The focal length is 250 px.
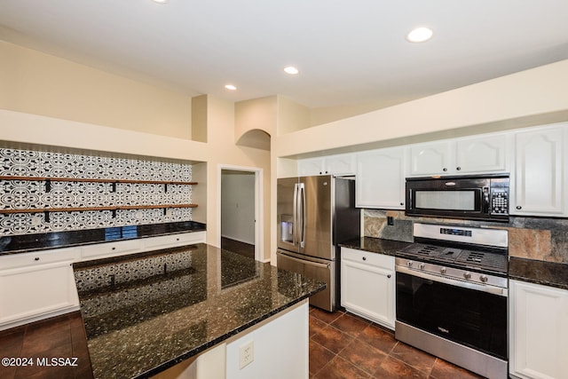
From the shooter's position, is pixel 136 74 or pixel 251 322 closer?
pixel 251 322

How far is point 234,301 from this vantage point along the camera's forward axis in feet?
4.34

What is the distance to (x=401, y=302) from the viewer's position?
7.97 ft

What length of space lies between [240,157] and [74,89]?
237cm

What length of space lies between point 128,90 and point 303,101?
255 cm

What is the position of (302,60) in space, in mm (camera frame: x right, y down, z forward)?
(185, -1310, 2535)

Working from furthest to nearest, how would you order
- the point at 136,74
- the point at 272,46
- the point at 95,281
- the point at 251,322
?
1. the point at 136,74
2. the point at 272,46
3. the point at 95,281
4. the point at 251,322

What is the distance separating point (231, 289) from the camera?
1473 mm

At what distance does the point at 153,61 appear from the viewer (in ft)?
9.01

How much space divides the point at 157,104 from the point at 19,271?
2650 millimetres

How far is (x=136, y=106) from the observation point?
3.67 meters

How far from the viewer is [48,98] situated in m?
3.01

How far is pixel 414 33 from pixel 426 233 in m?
2.00

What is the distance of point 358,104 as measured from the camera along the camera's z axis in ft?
11.8

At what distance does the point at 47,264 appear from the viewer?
2686 mm

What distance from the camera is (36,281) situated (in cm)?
265

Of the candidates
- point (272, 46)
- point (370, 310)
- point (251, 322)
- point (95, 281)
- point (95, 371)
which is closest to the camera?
point (95, 371)

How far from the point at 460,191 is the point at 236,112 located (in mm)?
3372

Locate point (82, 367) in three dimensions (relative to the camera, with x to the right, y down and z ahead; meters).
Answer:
(-1.70, 1.51, 2.10)

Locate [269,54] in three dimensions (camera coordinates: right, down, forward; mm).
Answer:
(-145, -1332, 2459)

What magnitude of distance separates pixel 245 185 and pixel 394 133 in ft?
15.7

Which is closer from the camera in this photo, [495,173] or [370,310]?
[495,173]

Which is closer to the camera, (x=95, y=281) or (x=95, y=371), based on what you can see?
(x=95, y=371)
